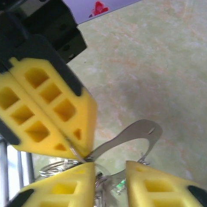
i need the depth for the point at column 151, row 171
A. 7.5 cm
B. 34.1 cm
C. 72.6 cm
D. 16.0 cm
A
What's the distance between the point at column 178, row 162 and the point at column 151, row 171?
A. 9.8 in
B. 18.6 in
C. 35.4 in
A
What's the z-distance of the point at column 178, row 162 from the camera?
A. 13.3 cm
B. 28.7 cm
B
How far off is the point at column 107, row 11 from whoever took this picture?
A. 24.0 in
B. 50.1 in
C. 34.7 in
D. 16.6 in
A
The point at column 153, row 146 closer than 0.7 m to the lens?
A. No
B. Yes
B
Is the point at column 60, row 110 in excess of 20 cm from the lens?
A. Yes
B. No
B
